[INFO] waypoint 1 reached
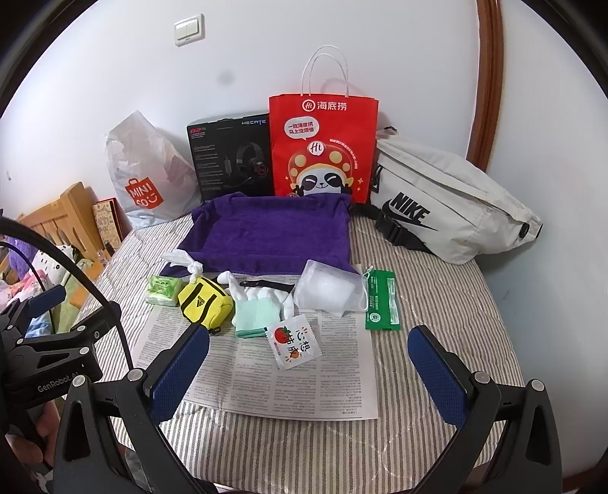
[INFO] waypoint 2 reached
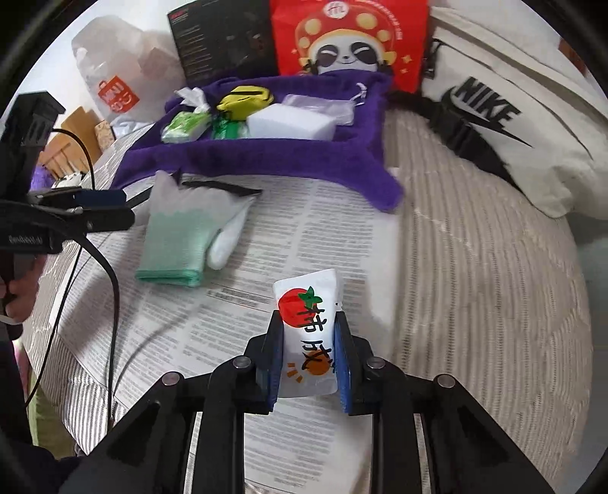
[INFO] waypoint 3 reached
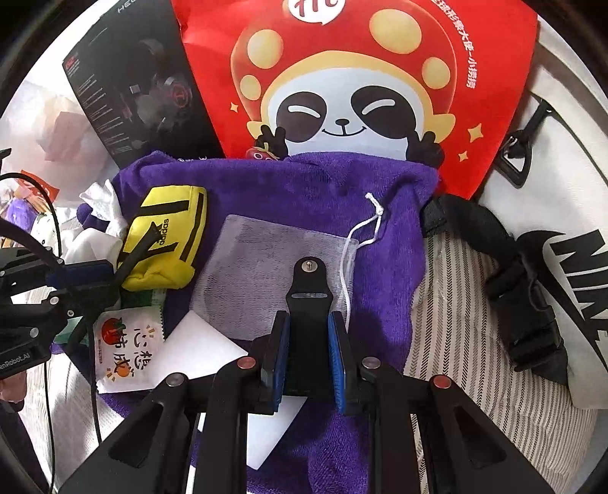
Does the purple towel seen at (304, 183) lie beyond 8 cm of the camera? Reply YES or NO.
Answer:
YES.
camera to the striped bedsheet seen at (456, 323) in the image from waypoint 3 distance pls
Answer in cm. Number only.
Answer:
13.3
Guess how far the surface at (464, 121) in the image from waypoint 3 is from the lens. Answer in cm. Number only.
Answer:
10.2
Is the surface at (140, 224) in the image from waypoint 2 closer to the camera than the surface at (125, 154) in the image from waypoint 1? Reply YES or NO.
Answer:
YES.
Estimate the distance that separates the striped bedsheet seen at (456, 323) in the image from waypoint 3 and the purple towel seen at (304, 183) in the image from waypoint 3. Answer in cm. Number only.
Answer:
14.7
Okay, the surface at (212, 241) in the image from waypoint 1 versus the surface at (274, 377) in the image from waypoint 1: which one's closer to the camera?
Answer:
surface at (274, 377) in the image from waypoint 1
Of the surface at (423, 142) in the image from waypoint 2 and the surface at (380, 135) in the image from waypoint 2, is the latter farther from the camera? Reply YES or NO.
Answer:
NO.
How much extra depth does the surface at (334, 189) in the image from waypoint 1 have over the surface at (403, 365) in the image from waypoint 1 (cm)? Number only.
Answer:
24.6
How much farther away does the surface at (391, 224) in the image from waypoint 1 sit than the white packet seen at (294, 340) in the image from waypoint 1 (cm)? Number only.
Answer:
16.4
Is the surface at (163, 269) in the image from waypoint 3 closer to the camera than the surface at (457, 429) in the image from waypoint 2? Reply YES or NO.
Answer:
NO.
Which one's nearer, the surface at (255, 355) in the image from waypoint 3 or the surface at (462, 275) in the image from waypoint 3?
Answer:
surface at (255, 355) in the image from waypoint 3
